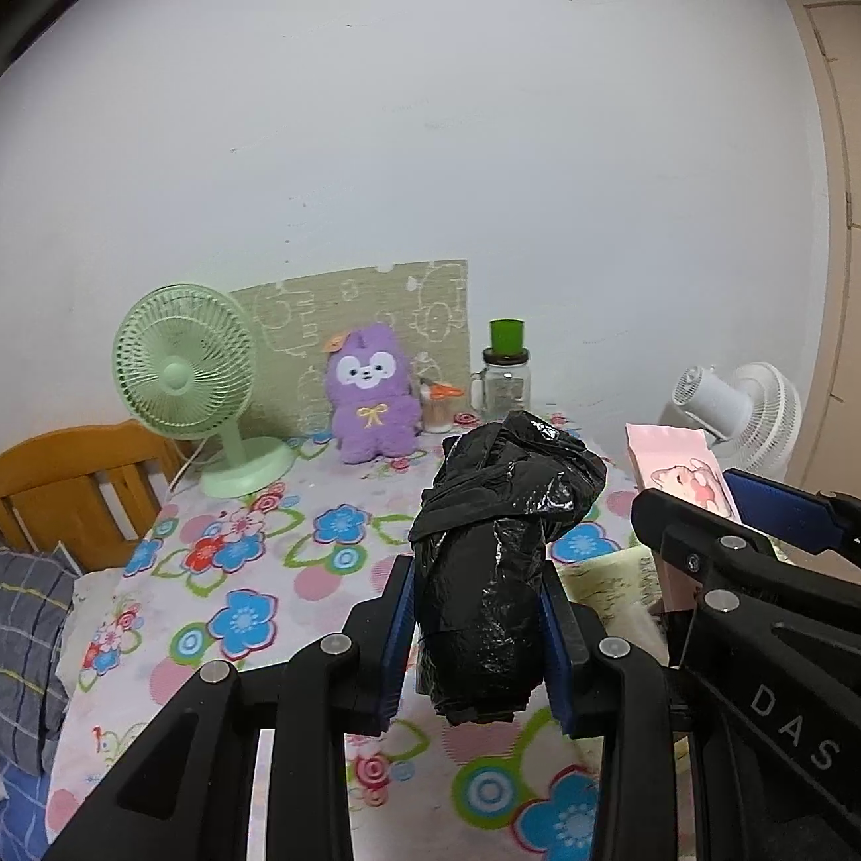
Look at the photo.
Width-wise, the purple plush toy near <368, 375> comes in at 129 mm.
The pink wet-wipe pack near <673, 461> has a depth from the camera of 139 mm.
The purple plush toy near <368, 375> has a depth from the camera of 600 mm.
The camera sees the black plastic bag near <512, 485> at a depth of 112 mm.
